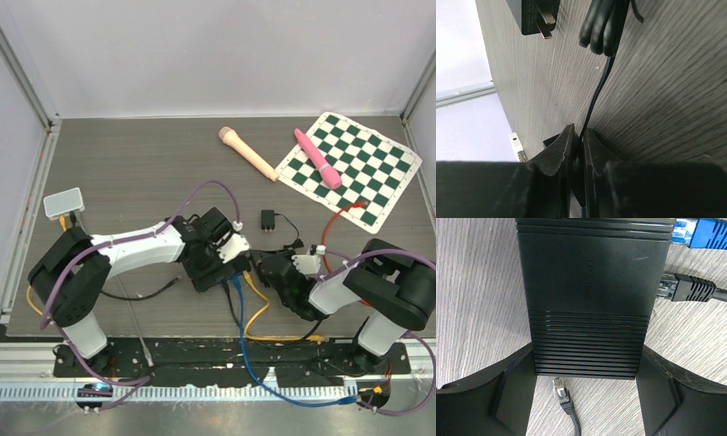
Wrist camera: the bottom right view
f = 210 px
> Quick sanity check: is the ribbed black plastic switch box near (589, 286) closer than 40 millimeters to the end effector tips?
No
